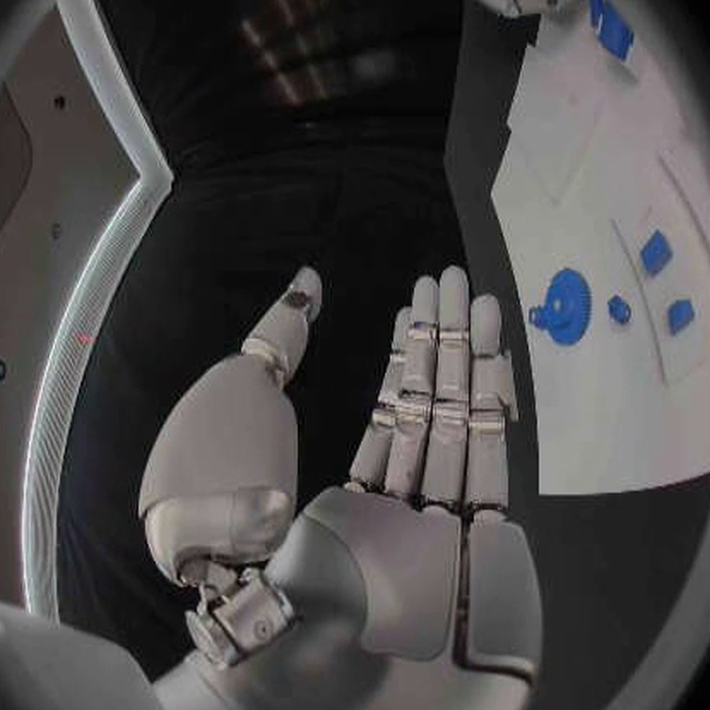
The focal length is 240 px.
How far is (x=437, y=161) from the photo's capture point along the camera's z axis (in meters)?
0.922

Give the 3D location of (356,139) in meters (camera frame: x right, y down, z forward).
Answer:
(0.023, -0.868, 0.982)

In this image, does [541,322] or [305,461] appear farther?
[305,461]

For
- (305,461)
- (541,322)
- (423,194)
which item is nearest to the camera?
(541,322)

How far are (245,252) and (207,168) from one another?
825mm

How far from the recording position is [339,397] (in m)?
0.648

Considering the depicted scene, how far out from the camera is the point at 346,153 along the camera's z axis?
98.1 centimetres

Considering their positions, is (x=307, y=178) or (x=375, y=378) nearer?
(x=375, y=378)

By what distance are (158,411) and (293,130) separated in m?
1.261

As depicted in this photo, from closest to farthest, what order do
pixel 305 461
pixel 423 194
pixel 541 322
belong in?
1. pixel 541 322
2. pixel 305 461
3. pixel 423 194

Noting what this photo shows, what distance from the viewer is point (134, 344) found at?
75.8cm

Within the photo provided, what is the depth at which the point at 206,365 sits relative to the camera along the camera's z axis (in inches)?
27.19

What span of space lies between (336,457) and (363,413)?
0.401 ft

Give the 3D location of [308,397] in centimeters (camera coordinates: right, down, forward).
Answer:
(-13.2, 9.8, 65.3)

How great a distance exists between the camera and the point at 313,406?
645 millimetres

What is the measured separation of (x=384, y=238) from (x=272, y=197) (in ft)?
1.803

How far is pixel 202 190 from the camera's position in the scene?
3.418 feet

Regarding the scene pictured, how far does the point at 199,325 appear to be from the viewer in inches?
29.66

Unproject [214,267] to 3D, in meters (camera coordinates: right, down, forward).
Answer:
(-0.581, -0.295, 0.835)

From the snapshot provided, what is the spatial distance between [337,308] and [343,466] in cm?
38.0

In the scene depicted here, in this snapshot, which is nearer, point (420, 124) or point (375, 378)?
point (375, 378)

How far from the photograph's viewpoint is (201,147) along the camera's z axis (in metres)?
1.035

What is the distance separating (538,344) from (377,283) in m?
0.574
